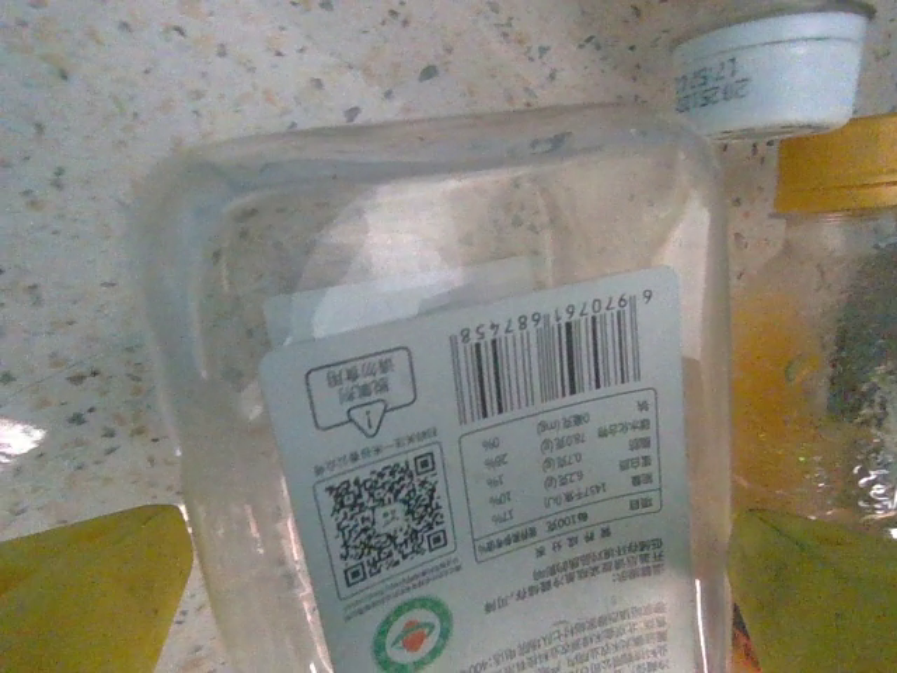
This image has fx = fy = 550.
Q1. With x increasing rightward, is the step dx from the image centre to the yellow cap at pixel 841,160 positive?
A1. yes

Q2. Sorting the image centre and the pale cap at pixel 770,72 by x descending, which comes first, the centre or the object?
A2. the object

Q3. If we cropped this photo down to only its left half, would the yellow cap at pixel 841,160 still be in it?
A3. no

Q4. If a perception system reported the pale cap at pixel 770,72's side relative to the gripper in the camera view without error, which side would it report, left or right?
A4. right

